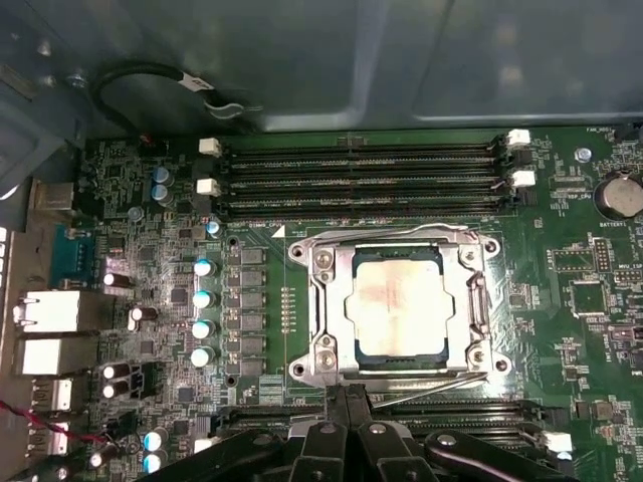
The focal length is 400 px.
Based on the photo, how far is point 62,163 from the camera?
0.628 feet

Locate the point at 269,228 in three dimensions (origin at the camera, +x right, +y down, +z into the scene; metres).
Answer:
(-0.025, -0.008, 0.198)

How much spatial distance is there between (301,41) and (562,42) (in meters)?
0.095

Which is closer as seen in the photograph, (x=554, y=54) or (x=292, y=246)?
(x=554, y=54)

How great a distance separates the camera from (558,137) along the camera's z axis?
0.669 ft

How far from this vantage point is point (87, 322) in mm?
172

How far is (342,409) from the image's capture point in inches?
5.35

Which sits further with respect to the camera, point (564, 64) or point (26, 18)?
point (564, 64)

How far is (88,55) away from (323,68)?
8.7cm

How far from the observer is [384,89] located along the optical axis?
0.174m

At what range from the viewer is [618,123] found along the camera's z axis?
204 mm

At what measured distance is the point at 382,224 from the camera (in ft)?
0.643

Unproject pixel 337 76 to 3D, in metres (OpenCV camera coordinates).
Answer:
(0.007, -0.070, 0.165)

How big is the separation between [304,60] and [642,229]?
18.2cm

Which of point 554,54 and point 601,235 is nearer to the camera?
point 554,54

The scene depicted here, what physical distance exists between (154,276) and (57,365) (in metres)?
0.054

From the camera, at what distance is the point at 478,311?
18.3 cm

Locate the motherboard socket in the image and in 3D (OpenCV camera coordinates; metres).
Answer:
(402, 306), at (0.038, 0.028, 0.182)
